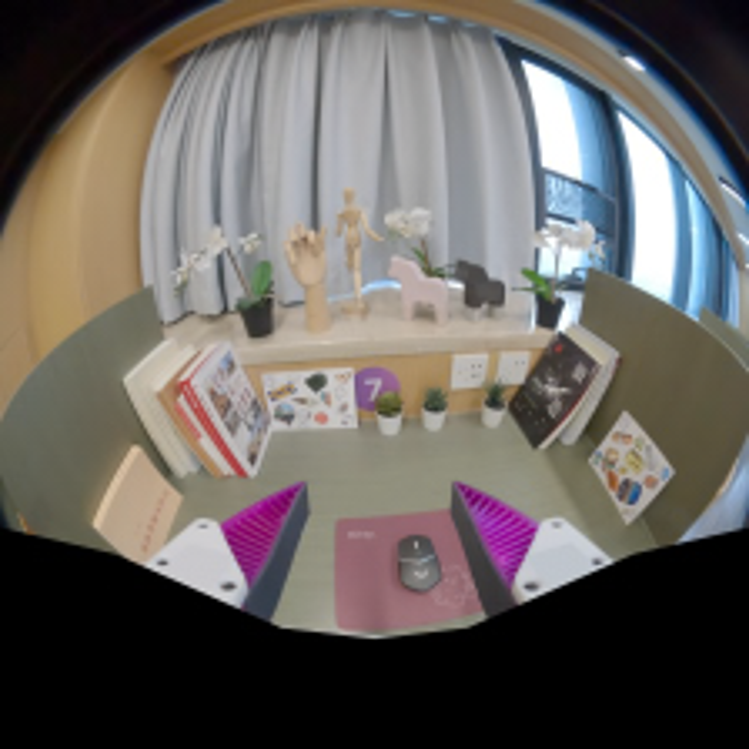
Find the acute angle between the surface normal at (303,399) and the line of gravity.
Approximately 80 deg.
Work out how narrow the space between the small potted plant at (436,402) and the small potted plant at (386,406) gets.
Approximately 5.8 centimetres.
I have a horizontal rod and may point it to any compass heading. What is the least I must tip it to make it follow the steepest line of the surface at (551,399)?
Approximately 65 deg.
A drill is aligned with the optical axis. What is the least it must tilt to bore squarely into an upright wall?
Approximately 30 deg.
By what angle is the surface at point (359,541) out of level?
Approximately 0 deg.
